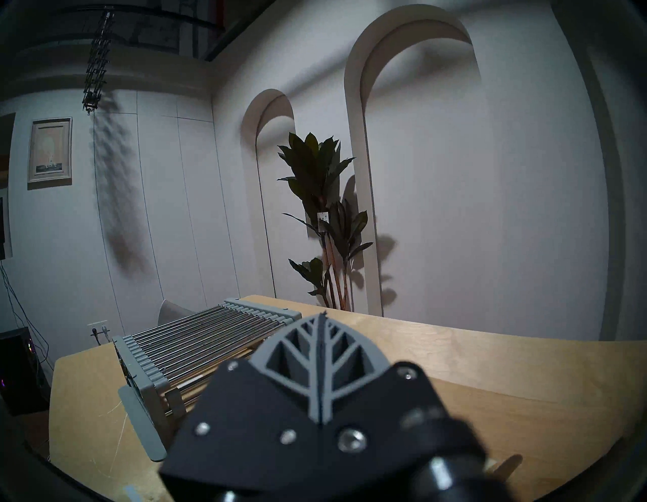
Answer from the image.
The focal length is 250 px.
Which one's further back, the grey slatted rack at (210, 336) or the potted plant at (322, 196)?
potted plant
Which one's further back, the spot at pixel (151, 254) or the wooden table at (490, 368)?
spot at pixel (151, 254)
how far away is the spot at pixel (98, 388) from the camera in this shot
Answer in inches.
13.5
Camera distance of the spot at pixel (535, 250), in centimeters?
101.4
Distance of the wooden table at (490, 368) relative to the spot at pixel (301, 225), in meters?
1.988
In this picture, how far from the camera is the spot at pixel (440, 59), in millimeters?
1252
